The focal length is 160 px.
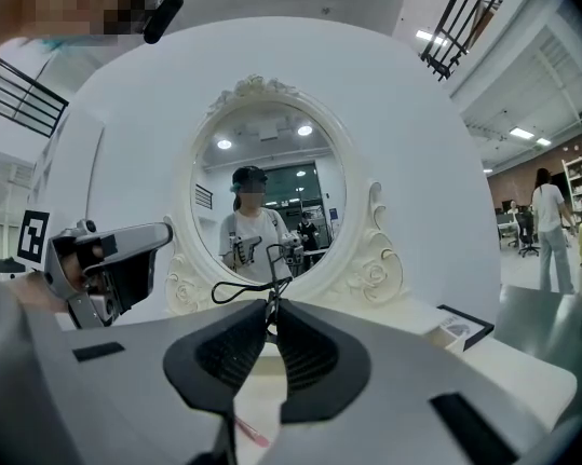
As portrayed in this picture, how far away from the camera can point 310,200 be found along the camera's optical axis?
1.481ft

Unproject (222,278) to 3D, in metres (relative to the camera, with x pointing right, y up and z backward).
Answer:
(-0.174, -0.122, -0.396)

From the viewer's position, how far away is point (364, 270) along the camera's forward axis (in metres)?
0.387

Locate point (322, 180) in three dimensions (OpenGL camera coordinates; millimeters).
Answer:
(91, 147, -450)

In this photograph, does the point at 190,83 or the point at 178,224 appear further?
the point at 190,83

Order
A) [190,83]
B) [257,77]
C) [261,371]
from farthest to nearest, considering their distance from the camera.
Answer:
[190,83], [257,77], [261,371]

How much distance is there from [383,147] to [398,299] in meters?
0.427

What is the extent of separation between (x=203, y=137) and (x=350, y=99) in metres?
0.502

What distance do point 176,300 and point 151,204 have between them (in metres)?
0.337

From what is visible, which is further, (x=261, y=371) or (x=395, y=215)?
(x=395, y=215)

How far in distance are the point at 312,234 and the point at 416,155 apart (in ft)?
1.341

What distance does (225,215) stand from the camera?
457 mm

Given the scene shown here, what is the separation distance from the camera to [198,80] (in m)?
0.463

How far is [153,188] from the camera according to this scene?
0.450 m

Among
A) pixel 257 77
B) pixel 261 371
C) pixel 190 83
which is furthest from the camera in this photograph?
pixel 190 83

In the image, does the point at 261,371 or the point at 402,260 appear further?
the point at 402,260

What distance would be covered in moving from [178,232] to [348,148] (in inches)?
21.04

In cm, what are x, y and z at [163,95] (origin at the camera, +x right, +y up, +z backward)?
(-58.2, 63.1, -47.4)

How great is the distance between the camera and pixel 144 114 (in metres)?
0.477

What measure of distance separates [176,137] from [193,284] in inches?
20.13

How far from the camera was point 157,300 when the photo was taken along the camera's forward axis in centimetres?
42.6

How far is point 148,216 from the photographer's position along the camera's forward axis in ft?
1.468

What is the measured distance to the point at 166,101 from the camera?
1.538 ft
